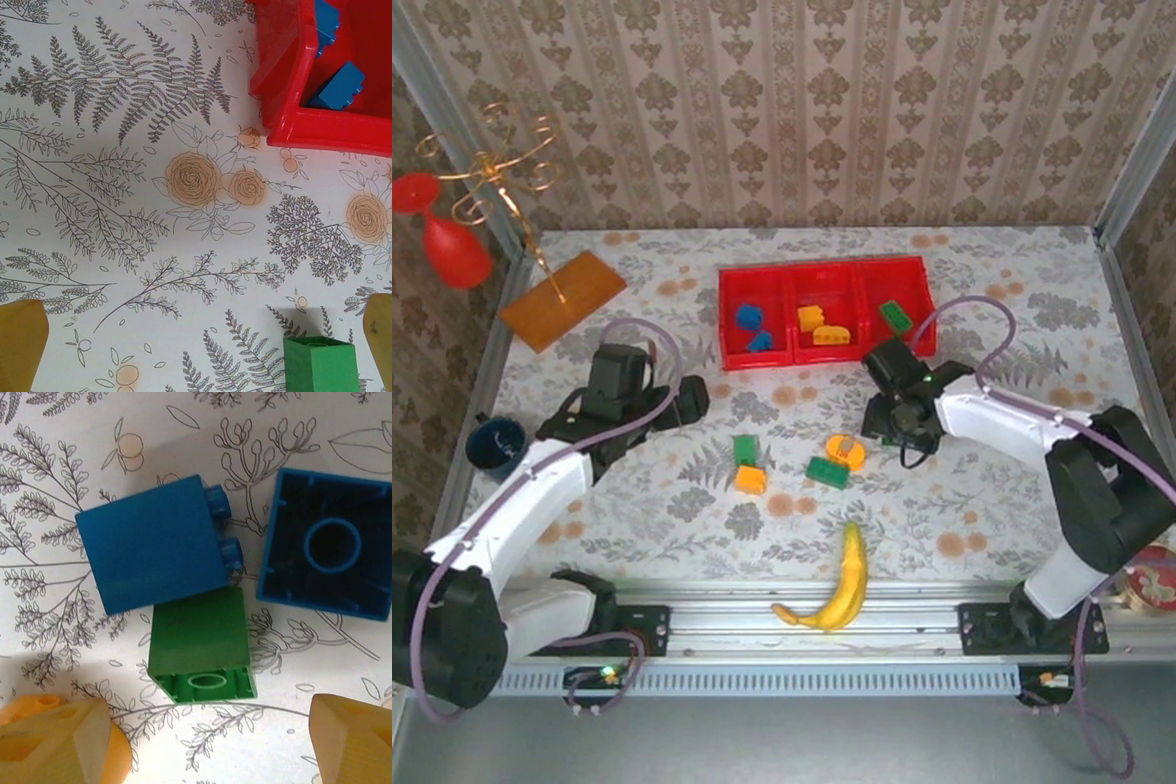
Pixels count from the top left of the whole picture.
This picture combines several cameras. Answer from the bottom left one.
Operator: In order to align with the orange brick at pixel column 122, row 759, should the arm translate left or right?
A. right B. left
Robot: B
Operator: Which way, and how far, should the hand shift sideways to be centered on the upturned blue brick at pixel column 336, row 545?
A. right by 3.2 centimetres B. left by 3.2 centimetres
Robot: A
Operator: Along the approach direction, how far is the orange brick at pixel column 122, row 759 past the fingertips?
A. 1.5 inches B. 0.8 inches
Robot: B
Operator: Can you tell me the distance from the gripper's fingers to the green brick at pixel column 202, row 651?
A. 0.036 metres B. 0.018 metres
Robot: B
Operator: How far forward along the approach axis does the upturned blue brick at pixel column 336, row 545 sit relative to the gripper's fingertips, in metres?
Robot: 0.009 metres
